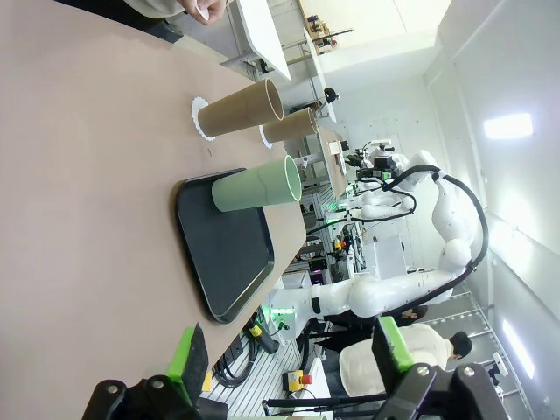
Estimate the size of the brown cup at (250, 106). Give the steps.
Real span ≈ 16.9 cm
Edges: (199, 124), (279, 97)
Apparent span = √((279 − 199)² + (124 − 97)²) = 84 px
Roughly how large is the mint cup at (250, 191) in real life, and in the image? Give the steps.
Real span ≈ 17.0 cm
Edges: (215, 204), (298, 176)
Apparent span = √((298 − 215)² + (204 − 176)²) = 88 px
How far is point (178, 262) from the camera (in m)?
0.470
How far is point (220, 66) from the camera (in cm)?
75.8
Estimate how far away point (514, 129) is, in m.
2.435
